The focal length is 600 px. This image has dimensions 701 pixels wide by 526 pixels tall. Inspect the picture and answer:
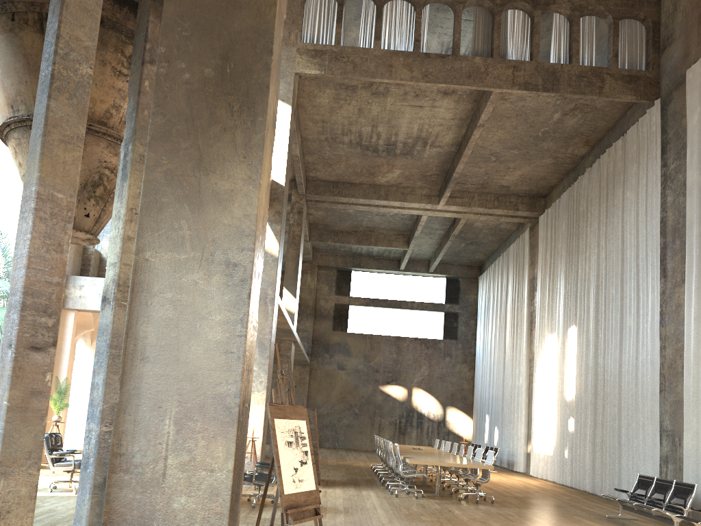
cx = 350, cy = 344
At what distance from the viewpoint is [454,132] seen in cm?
1636

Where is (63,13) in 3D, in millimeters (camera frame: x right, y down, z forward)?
(-2359, -2718, 4941)

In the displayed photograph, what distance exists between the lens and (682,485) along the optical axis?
9658mm

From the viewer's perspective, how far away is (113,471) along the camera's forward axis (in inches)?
206

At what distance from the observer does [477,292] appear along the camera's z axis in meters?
29.7

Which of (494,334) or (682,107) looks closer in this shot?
(682,107)

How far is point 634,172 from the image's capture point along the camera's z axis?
1375cm

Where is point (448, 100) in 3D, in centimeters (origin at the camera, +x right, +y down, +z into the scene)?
(241, -599, 1476)

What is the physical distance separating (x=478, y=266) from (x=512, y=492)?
17022mm

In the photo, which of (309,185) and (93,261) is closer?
(93,261)

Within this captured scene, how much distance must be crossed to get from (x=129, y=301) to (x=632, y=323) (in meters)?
11.3

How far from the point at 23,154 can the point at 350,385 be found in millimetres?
22078

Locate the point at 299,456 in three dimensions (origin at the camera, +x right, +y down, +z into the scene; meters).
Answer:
(-0.47, 1.04, 5.58)

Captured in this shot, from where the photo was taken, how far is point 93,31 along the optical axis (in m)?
5.12

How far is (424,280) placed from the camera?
58.2 m

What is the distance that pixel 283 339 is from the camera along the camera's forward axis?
64.1ft

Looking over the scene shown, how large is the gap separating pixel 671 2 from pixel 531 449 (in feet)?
41.4

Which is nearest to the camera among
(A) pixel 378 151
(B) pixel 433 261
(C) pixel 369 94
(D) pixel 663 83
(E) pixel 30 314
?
(E) pixel 30 314

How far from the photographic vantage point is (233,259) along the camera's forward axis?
18.0 feet

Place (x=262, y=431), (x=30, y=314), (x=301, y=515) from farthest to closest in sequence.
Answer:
(x=262, y=431) → (x=301, y=515) → (x=30, y=314)

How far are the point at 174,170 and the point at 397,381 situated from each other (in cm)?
2405

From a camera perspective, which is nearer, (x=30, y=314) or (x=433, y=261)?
(x=30, y=314)

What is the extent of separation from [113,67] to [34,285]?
13.7 feet
